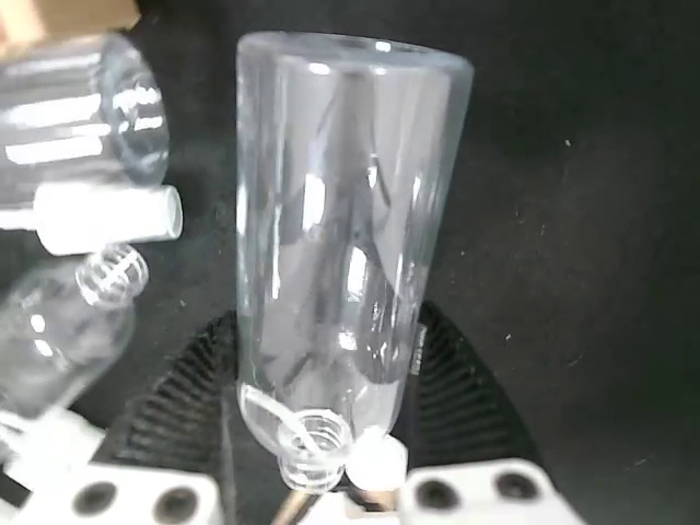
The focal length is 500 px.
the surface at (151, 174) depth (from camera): 6.0 inches
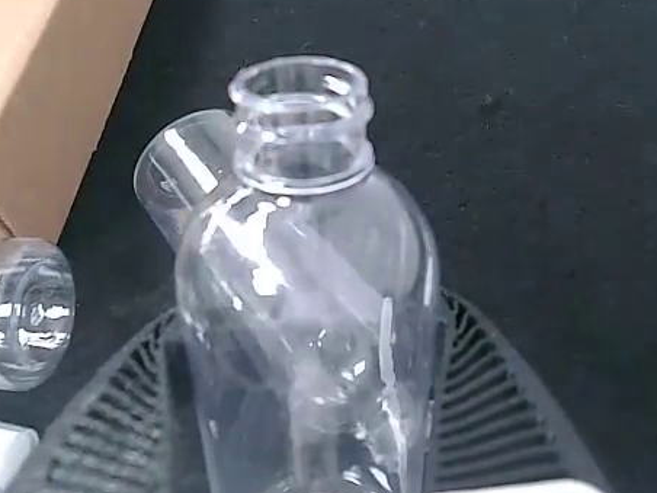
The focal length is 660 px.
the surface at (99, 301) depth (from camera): 8.0 inches
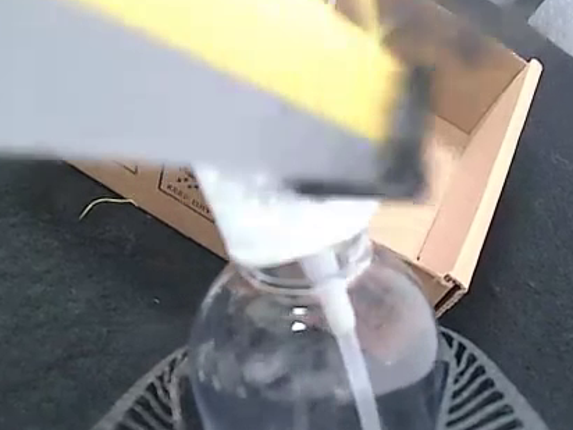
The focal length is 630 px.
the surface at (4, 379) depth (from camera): 7.2 inches
